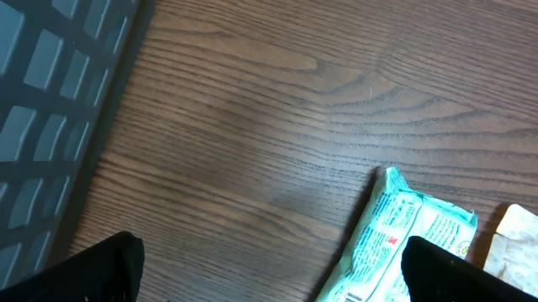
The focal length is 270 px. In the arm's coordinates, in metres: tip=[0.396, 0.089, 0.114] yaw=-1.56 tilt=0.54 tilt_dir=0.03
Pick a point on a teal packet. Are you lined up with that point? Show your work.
Teal packet: pixel (404, 214)
Where the gripper would land: (270, 207)
Error right in the image ~ 0.091 m
Error up in the image ~ 0.000 m
Image right, in the arm's axes = (cos(yaw), sin(yaw)) = (cos(-1.56), sin(-1.56)) = (0.011, -1.000)
Image up, in the arm's axes = (-sin(yaw), cos(yaw)) = (1.000, 0.011)
Move = error right * image right + error up * image up = 0.091 * (0.011, -1.000) + 0.000 * (1.000, 0.011) = (0.001, -0.091) m
Goal = tip + move = (0.396, 0.089) + (0.001, -0.091) = (0.397, -0.002) m
Distance to move = sqrt(0.001**2 + (-0.091)**2) = 0.091 m
Lined up (within 0.02 m)? 0.091 >= 0.02, so no
